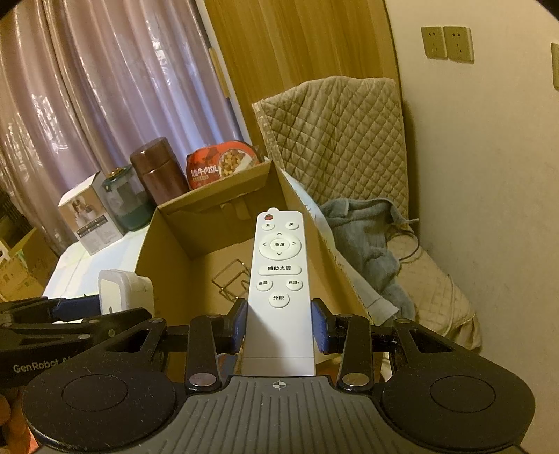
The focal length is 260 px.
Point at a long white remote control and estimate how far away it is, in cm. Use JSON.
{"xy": [280, 279], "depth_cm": 14.9}
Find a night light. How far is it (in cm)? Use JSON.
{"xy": [122, 290], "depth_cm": 16.4}
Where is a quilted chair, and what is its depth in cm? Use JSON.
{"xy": [335, 140], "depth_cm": 67.3}
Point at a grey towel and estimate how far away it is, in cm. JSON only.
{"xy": [370, 238], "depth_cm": 77.3}
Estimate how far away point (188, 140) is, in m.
1.386
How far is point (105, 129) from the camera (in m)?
1.210
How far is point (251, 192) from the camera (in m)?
0.434
